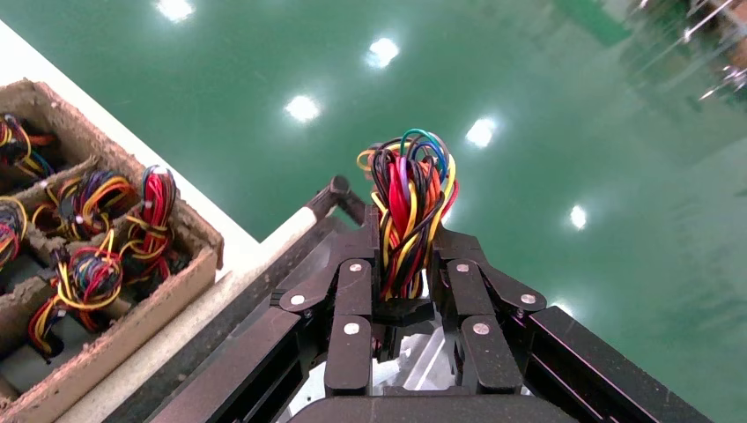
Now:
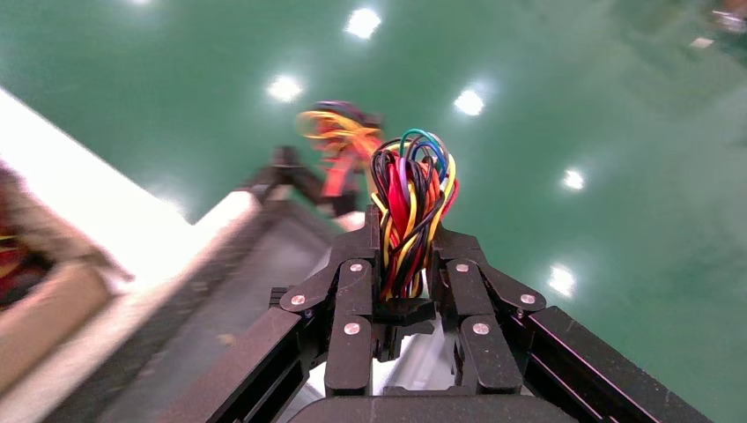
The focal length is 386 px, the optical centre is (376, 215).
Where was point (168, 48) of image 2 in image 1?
[213, 72]
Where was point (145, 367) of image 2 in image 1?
[225, 338]
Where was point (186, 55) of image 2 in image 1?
[228, 80]
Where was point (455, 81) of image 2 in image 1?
[467, 115]
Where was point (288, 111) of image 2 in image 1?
[313, 135]
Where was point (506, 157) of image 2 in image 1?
[514, 191]
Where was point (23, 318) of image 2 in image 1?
[177, 286]
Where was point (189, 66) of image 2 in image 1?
[230, 89]
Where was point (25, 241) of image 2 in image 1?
[170, 235]
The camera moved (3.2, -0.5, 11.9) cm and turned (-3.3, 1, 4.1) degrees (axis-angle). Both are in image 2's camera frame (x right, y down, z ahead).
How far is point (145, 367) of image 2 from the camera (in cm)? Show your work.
Same point in image 1: (225, 338)
Lens distortion: small
Without the rotation = (225, 338) rotated by (3.3, -1, -4.1) degrees = (228, 325)
Parallax in x = 228 − 145 = 83 px
Pixels from centre = 228 − 376 = -148 px
Depth = (focal length × move right − pixels from centre × move ahead) / parallax = (386 × 3.2 − (-148) × 11.9) / 83 = (1235.2 − (-1761.2)) / 83 = 2996.4 / 83 = 36.1 cm
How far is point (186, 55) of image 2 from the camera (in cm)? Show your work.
Same point in image 1: (228, 80)
Lens distortion: small
Without the rotation = (228, 80) rotated by (3.3, -1, -4.1) degrees = (207, 65)
Parallax in x = 207 − 186 = 21 px
Pixels from centre = 207 − 376 = -169 px
Depth = (focal length × move right − pixels from centre × move ahead) / parallax = (386 × 3.2 − (-169) × 11.9) / 21 = (1235.2 − (-2011.1)) / 21 = 3246.3 / 21 = 154.6 cm
